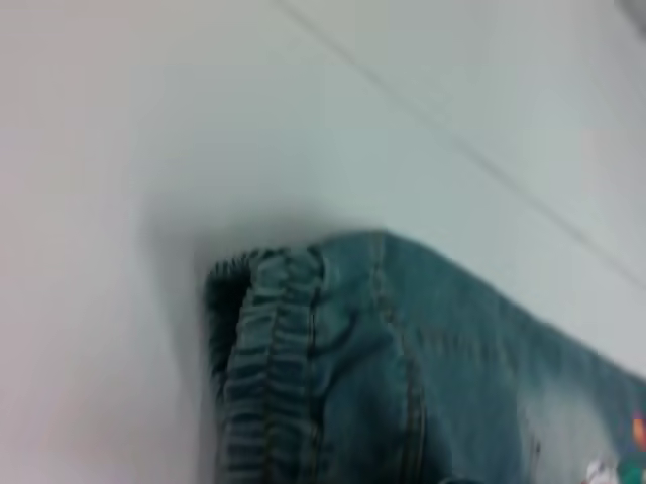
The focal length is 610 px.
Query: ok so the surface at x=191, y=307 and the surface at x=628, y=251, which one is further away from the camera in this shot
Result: The surface at x=628, y=251.
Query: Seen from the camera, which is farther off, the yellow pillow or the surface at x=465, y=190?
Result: The camera can't see the yellow pillow from here.
